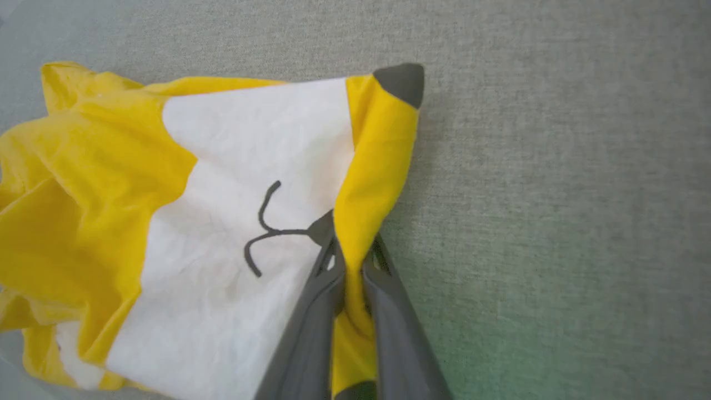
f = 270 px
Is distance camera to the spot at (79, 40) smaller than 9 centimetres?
nope
